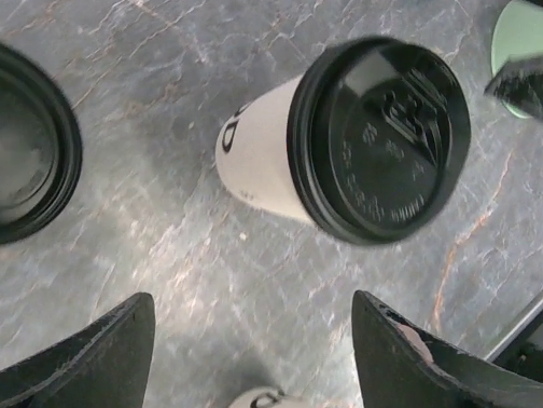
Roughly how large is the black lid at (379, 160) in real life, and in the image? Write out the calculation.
Actual span ≈ 8.3 cm
Opposite edges: (379, 37), (379, 243)
Apparent span = 243 - 37 = 206 px
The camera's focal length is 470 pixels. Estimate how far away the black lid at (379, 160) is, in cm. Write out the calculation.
Distance from the camera = focal length * actual span / apparent span = 470 * 8.3 / 206 = 18.9 cm
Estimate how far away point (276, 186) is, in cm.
20.8
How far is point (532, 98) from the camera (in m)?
0.157
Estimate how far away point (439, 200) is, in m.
0.209
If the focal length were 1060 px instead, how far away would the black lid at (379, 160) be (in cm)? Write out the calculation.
Distance from the camera = focal length * actual span / apparent span = 1060 * 8.3 / 206 = 42.7 cm
